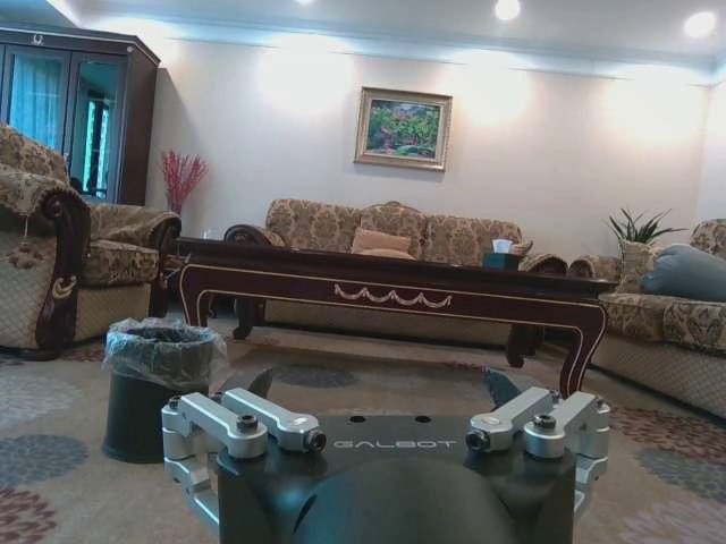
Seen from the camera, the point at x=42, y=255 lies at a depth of 1.59 m.
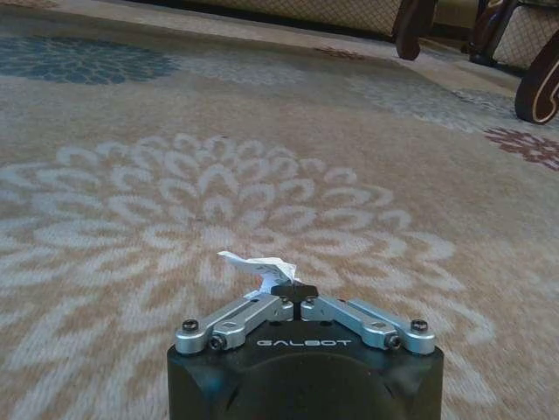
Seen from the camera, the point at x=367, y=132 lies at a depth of 0.58 m.
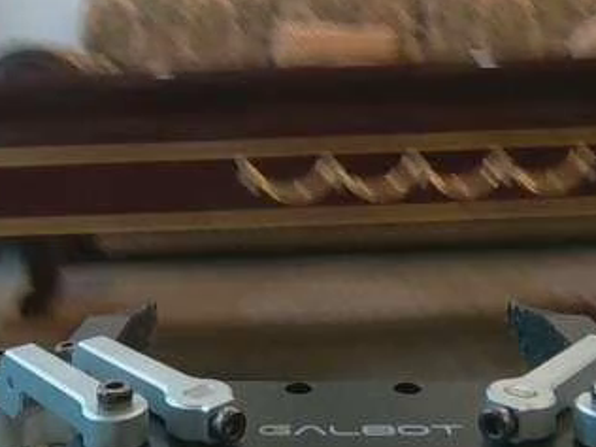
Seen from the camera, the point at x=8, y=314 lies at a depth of 1.72 m.
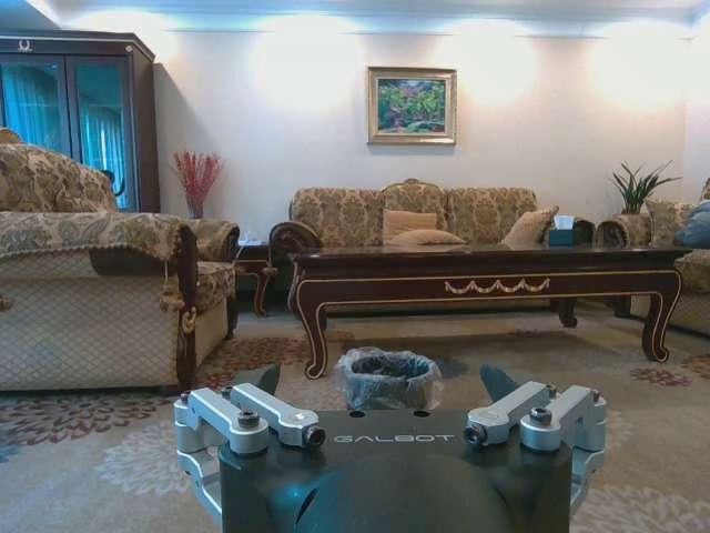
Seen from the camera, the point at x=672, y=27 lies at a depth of 3.96 m.
